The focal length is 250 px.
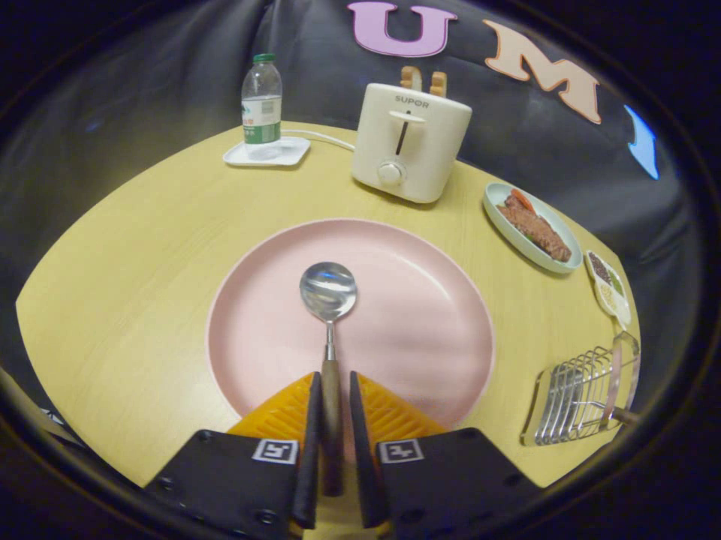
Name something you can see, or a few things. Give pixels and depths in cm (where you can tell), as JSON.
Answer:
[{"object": "small sauce dish", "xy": [610, 288]}, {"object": "wire cutlery holder", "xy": [577, 397]}, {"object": "cream toaster", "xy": [408, 142], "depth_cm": 24.2}, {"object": "pink plate", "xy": [427, 316], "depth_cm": 19.9}, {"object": "white tray", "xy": [266, 153], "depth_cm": 34.5}, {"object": "metal spoon", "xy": [329, 290], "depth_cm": 19.0}]

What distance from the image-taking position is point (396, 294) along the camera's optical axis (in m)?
0.209

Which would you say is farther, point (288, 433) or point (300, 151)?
point (300, 151)

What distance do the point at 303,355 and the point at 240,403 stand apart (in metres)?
0.061

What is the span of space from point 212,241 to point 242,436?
226 mm

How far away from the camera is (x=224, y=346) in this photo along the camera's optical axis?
13.9 centimetres

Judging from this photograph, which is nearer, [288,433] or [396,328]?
[288,433]

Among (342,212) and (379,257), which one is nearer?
(379,257)

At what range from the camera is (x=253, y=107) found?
0.867 ft

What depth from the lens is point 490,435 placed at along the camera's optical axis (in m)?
0.139

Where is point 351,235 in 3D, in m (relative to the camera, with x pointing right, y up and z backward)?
(-0.008, 0.037, -0.229)

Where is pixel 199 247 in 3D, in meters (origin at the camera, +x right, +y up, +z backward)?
(-0.167, 0.030, -0.217)

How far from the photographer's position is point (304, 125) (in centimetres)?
51.7

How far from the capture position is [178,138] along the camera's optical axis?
514mm

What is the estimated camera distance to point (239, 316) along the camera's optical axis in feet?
0.527

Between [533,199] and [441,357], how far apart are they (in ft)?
1.382

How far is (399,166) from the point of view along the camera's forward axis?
269 mm

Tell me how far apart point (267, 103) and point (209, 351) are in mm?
381
